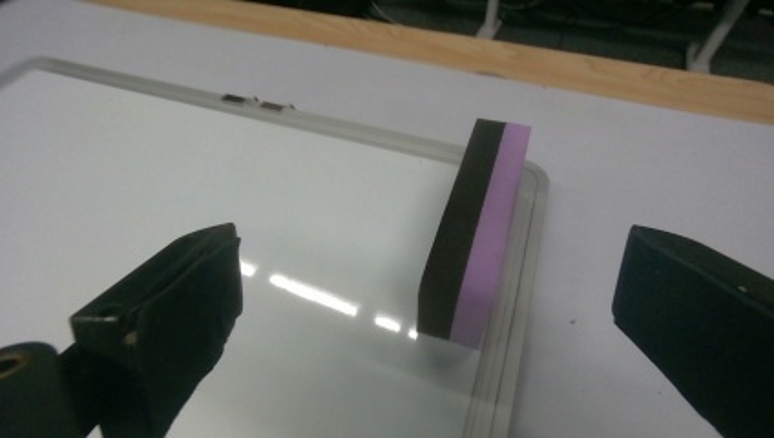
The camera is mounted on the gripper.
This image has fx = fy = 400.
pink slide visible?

nope

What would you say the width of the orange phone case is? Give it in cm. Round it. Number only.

not in view

